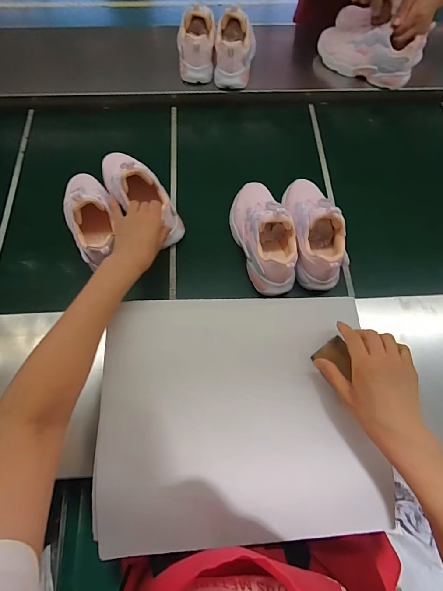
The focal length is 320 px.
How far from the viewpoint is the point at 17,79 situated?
192.7cm

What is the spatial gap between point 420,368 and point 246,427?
29.5 cm

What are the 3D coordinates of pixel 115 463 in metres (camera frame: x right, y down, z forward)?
(-0.127, 0.202, 0.380)

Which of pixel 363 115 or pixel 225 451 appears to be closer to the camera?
pixel 225 451

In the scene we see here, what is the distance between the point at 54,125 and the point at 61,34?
1.894 metres

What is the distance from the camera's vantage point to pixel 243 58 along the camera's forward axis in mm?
643

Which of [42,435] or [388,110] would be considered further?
[388,110]

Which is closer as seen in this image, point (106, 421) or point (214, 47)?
point (106, 421)

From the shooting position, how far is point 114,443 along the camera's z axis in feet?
1.274

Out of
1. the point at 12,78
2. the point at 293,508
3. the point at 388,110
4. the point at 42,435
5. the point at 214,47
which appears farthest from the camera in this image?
the point at 12,78

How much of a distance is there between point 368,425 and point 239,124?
0.764 m

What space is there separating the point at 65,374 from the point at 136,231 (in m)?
0.221

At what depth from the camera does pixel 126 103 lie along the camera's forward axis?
2.407 ft

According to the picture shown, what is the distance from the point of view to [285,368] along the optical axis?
42.1 centimetres

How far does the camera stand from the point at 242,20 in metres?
0.624

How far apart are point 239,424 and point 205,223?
0.683m

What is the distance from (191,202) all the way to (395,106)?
1.888 feet

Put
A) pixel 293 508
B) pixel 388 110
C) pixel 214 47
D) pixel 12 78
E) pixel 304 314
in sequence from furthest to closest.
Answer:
pixel 12 78
pixel 388 110
pixel 214 47
pixel 304 314
pixel 293 508

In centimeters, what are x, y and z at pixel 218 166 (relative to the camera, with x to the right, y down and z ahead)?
(-0.8, -36.8, 89.8)

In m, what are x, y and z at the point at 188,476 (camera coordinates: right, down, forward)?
(-0.040, 0.219, 0.381)

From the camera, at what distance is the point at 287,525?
359 mm

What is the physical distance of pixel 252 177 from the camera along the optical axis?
94.1 cm

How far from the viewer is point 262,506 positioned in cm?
36.7
